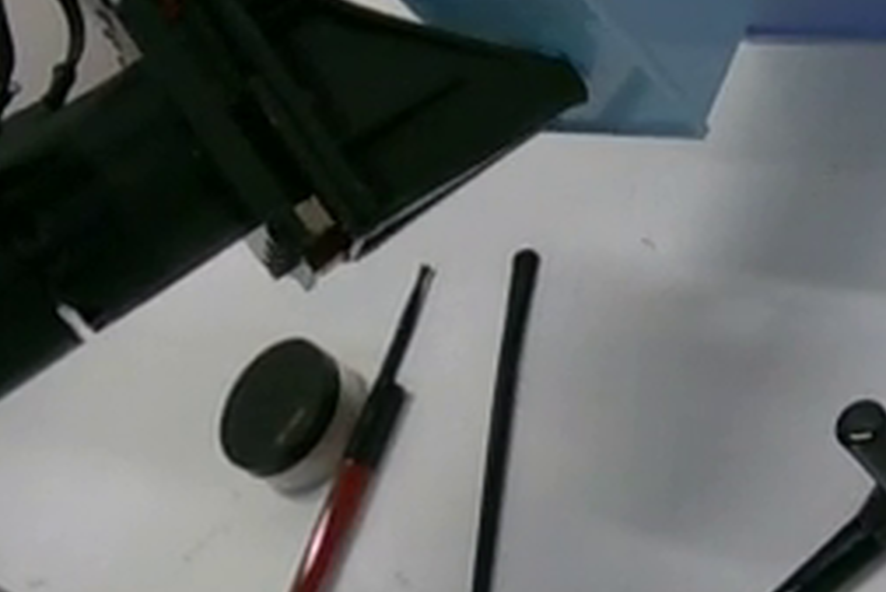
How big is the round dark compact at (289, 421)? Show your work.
Real size: about 5.7 cm
Opposite edges: (260, 476), (325, 356)
Apparent size = sqrt((325 - 260)^2 + (476 - 356)^2) = 136 px
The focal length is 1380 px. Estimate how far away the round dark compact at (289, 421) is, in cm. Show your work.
Depth = focal length * real size / apparent size = 1380 * 5.7 / 136 = 57.8 cm
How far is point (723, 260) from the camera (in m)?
0.51
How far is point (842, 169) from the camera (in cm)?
49.1
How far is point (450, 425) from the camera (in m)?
0.55
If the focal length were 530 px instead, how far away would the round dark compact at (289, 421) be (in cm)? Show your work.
Depth = focal length * real size / apparent size = 530 * 5.7 / 136 = 22.2 cm
